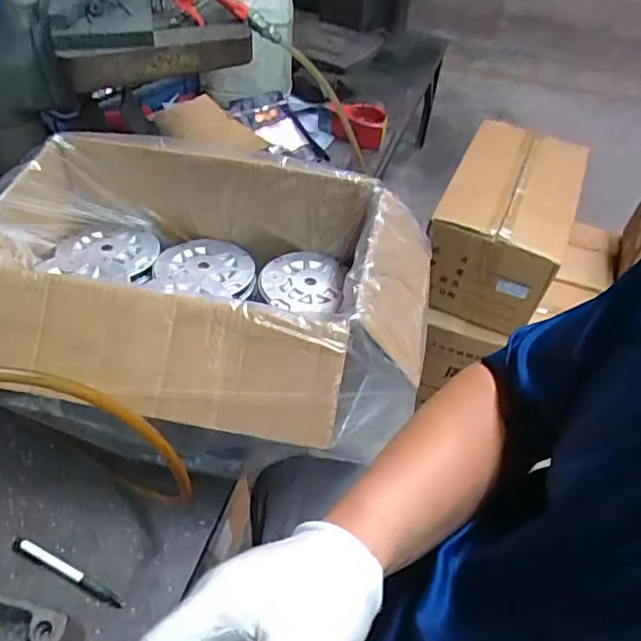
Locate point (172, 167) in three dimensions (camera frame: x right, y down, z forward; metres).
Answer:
(-0.202, -0.210, 0.768)

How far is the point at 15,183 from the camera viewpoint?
0.670m

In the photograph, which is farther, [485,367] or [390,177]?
[390,177]

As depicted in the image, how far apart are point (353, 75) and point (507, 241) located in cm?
73.3

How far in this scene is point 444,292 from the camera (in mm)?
1115

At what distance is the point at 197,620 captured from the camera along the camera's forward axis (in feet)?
0.795

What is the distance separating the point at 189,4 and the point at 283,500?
0.675 meters

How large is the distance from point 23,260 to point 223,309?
328 mm

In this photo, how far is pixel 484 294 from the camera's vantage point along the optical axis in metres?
1.074

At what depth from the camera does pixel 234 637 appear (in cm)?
24.2

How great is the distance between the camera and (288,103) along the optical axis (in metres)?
1.142

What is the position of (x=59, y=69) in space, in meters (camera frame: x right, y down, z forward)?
(-0.330, -0.318, 0.709)

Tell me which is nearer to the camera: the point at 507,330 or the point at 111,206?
the point at 111,206

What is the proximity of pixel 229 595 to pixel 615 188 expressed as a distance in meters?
1.993

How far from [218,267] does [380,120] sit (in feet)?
1.854

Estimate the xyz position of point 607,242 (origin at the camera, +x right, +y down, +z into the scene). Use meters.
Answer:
(0.662, -0.179, 1.293)

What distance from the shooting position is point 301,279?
76.2 cm

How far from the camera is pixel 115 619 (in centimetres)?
55.5

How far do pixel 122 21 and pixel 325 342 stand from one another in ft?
1.703

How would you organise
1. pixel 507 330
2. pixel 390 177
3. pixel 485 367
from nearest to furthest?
pixel 485 367, pixel 507 330, pixel 390 177

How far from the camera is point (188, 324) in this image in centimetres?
55.4

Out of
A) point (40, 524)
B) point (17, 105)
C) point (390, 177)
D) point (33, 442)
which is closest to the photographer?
point (40, 524)

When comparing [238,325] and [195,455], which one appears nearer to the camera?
[238,325]
